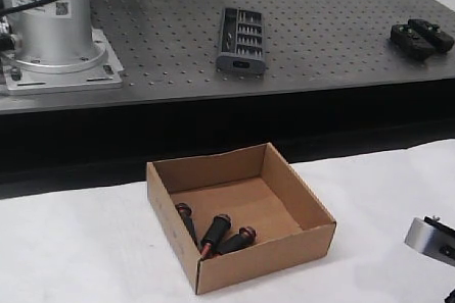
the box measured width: 6.2in
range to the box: 18.4in
